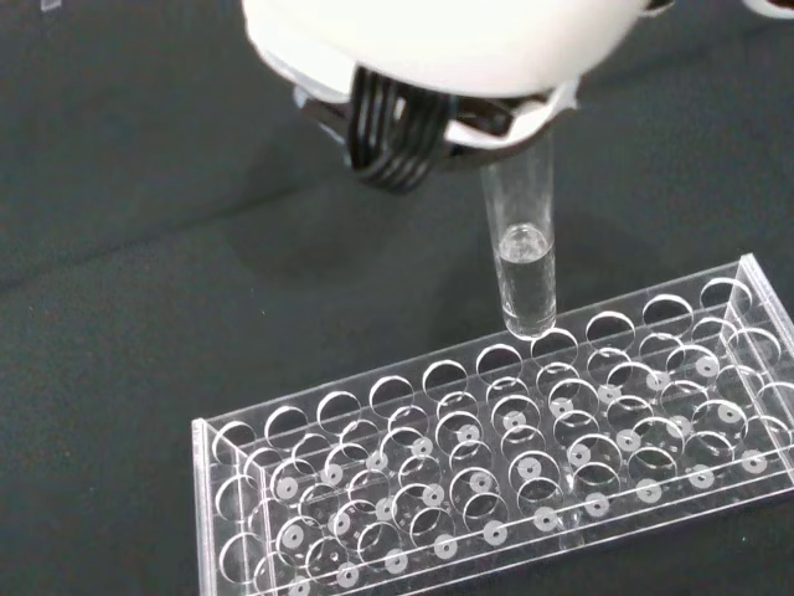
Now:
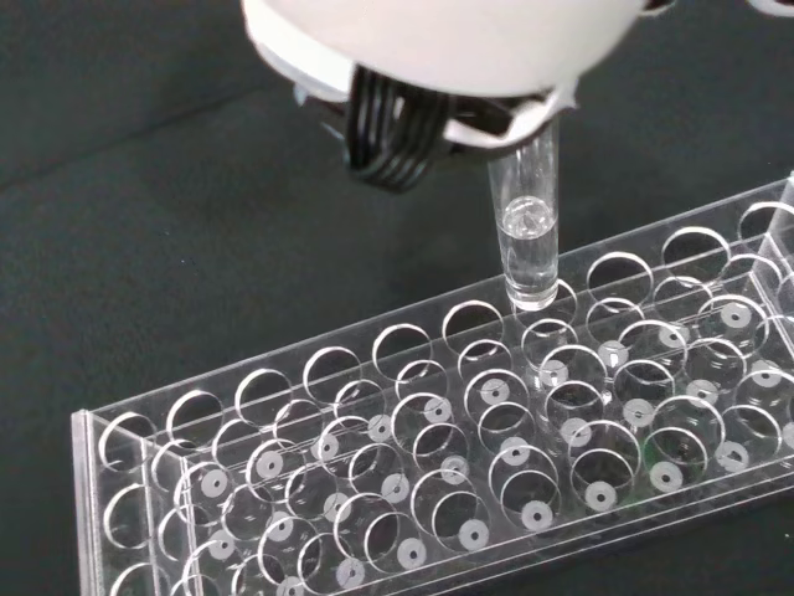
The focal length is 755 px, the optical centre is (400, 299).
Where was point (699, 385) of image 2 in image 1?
[676, 419]
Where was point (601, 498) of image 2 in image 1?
[597, 506]
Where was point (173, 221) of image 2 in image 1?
[256, 280]
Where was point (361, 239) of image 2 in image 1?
[409, 298]
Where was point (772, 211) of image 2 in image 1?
[729, 286]
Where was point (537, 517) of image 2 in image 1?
[546, 520]
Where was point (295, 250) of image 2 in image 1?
[355, 305]
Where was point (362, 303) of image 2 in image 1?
[409, 349]
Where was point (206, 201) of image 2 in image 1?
[283, 265]
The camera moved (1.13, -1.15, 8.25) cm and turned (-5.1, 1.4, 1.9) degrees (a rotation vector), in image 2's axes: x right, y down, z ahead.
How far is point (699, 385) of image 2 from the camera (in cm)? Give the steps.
In image 1: (676, 419)
Lens distortion: small
Without the rotation = (676, 419) rotated by (5.1, -1.4, -1.9) degrees = (655, 341)
Disparity in x = 655 - 699 = -44 px
Pixels from centre = 655 - 400 = 255 px
Depth = (focal length × move right - pixels from centre × move ahead) / disparity = (755 × 1.13 - 255 × 8.25) / (-44) = (853.15 - 2103.75) / (-44) = -1250.6 / (-44) = 28.4 cm
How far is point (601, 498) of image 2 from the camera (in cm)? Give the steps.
In image 1: (597, 506)
Lens distortion: small
Without the rotation = (597, 506) rotated by (5.1, -1.4, -1.9) degrees = (579, 428)
Disparity in y = 428 - 498 = -70 px
Pixels from centre = 428 - 299 = 129 px
Depth = (focal length × move down - pixels from centre × move ahead) / disparity = (755 × (-1.15) - 129 × 8.25) / (-70) = (-868.25 - 1064.25) / (-70) = -1932.5 / (-70) = 27.6 cm
